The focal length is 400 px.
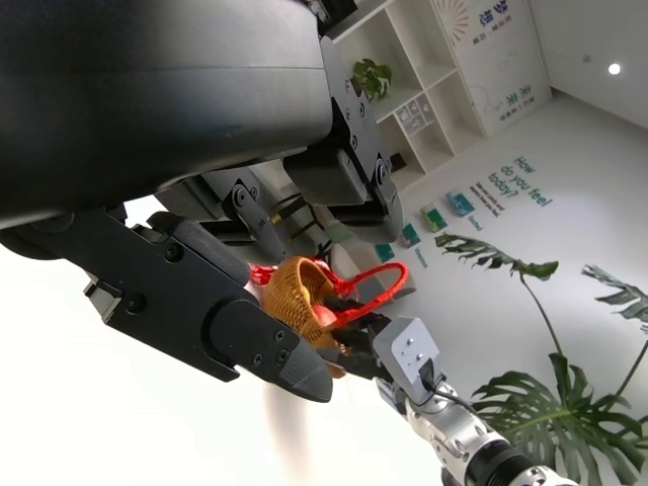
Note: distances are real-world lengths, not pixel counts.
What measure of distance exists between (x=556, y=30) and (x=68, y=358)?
4.034 metres

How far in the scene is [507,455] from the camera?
0.384 metres

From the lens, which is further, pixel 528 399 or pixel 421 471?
pixel 528 399

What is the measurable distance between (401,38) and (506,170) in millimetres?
1491

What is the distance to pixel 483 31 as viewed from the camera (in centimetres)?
340.5

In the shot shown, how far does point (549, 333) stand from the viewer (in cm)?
259.0

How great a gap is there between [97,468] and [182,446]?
8.4cm

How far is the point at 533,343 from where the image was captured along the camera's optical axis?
2605mm

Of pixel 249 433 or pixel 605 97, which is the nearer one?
pixel 249 433

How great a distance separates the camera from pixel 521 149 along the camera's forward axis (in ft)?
11.912

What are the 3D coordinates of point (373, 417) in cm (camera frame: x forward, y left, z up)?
(79.3, -8.6, -34.7)

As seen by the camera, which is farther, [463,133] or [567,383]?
[463,133]

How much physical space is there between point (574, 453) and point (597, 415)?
17.9cm

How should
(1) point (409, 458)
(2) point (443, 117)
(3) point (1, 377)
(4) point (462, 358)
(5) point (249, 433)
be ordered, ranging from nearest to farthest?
(3) point (1, 377), (5) point (249, 433), (1) point (409, 458), (4) point (462, 358), (2) point (443, 117)

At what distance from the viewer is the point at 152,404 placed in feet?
1.143

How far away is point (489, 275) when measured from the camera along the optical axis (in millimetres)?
3056

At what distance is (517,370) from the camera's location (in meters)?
2.562

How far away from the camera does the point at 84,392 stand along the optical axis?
0.301 meters

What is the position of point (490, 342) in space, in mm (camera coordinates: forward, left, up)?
(2752, -1109, -687)

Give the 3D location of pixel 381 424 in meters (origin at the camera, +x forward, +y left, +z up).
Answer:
(0.811, -0.105, -0.369)

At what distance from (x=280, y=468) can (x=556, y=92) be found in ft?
14.433

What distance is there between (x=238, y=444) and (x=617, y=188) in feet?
11.145

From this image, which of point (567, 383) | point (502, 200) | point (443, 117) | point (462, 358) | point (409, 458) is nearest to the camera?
point (409, 458)
